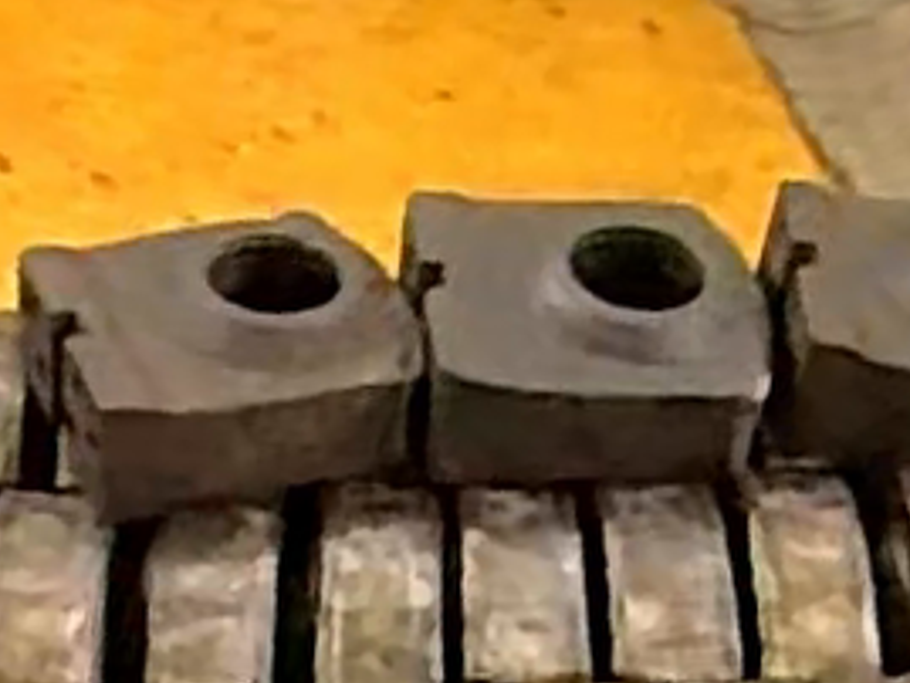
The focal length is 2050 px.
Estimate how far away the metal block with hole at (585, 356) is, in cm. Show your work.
Opposite edges: (424, 337), (769, 337)
True size ≈ 18.8 cm
Apparent size = 769 − 424 = 345 px
Depth = focal length × true size / apparent size = 2050 × 18.8 / 345 = 111.7 cm
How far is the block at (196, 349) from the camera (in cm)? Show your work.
Opposite edges: (33, 391), (420, 339)
True size ≈ 20.5 cm
Apparent size = √((420 − 33)² + (391 − 339)²) = 390 px
Depth = focal length × true size / apparent size = 2050 × 20.5 / 390 = 107.8 cm
